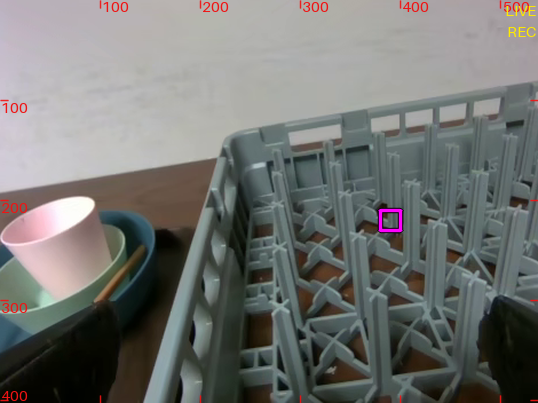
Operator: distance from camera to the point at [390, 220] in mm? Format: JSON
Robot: {"result_mm": 382}
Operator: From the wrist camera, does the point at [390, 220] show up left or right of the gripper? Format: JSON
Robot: {"result": "right"}
